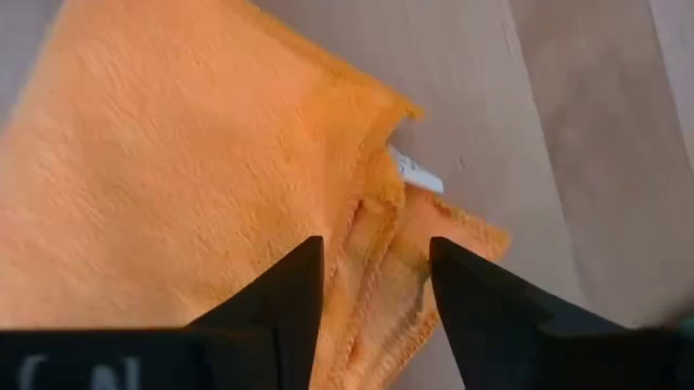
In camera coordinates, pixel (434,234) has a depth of 11.6cm.
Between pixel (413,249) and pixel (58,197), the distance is 12.3cm.
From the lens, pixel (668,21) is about 12.4cm away.
